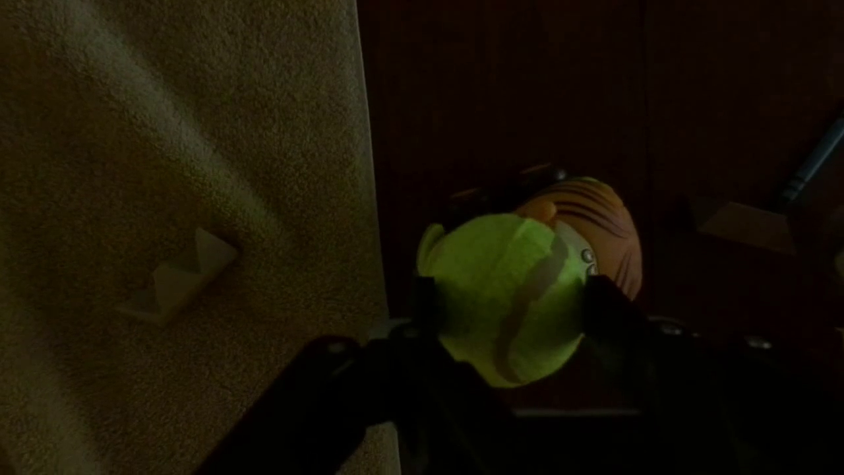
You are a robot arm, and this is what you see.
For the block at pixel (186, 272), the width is 0.023 m.
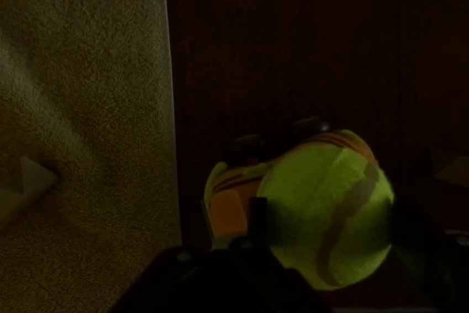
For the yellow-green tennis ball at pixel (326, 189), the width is 0.051 m.
